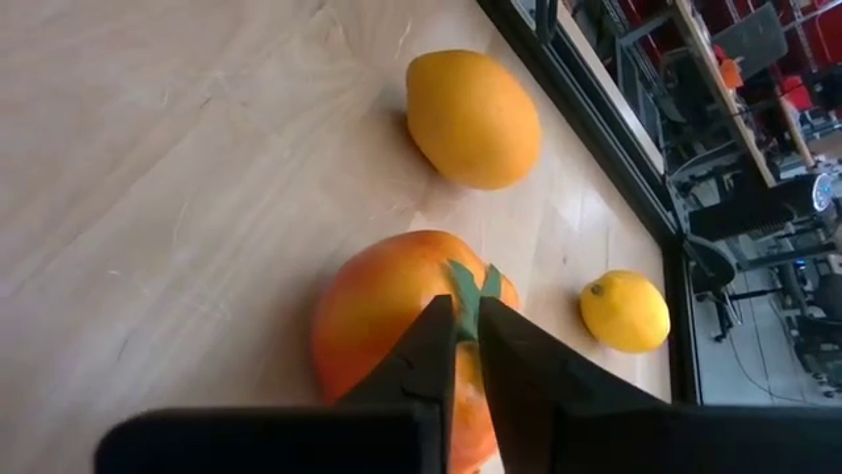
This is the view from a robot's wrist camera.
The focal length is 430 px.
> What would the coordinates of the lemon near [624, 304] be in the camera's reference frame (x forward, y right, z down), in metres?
(0.268, 0.126, 0.042)
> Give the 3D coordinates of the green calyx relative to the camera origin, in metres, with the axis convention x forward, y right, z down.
(0.122, 0.012, 0.016)
